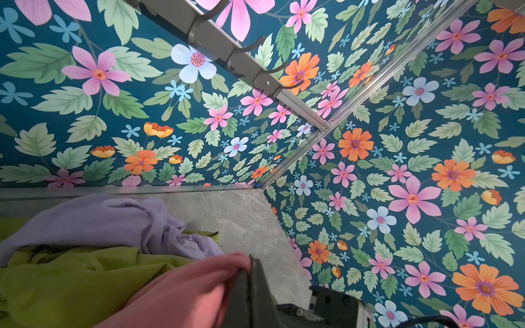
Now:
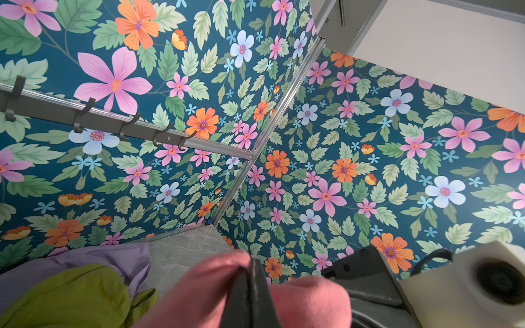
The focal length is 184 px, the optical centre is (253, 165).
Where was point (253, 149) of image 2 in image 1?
[329, 120]
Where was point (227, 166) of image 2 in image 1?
[297, 132]
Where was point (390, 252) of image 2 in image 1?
[486, 288]
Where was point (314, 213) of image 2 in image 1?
[389, 213]
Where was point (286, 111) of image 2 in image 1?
[387, 82]
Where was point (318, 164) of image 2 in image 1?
[414, 158]
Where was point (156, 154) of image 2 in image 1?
[242, 100]
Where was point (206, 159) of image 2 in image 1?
[282, 119]
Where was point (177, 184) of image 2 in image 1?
[247, 139]
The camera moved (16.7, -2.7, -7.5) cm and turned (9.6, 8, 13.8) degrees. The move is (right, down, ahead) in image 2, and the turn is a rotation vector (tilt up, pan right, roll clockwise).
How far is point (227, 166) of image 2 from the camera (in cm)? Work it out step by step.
Match in image 1: (297, 132)
Lens distortion: small
Corrected for the turn = (297, 132) rotated by (-9.6, -8, -13.8) degrees = (265, 157)
Disparity in x = 265 - 227 = 38 px
Pixels from centre = 265 - 253 = 12 px
Depth = (focal length * move right - pixels from centre * move ahead) / disparity = (184 * 16.7 - 12 * (-7.5)) / 38 = (3072.8 - (-90)) / 38 = 3162.8 / 38 = 83.2 cm
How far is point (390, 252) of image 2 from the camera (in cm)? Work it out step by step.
Match in image 1: (486, 288)
Lens distortion: small, but non-square pixels can throw off triangulation
Estimated depth: about 61.3 cm
